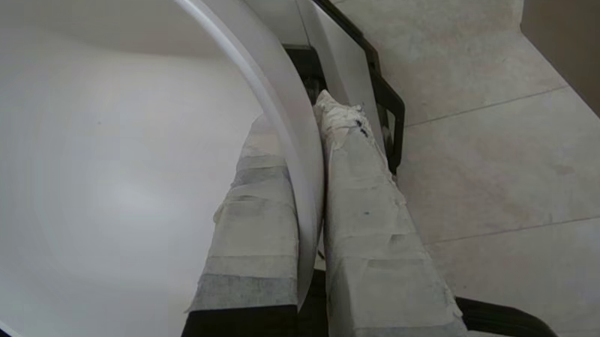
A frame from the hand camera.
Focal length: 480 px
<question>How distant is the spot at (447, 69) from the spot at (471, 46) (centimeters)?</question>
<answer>I'd say 7.1 cm.</answer>
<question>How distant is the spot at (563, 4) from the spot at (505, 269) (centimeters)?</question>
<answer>I'd say 81.2 cm.</answer>
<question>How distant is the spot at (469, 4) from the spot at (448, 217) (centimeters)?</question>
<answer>I'd say 54.3 cm.</answer>
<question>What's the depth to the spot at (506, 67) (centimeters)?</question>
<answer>111.5 cm or so.</answer>
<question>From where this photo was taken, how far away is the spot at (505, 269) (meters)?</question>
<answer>I'd say 1.341 m.</answer>
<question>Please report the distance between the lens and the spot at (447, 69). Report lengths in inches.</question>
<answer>Depth: 45.0 in.</answer>
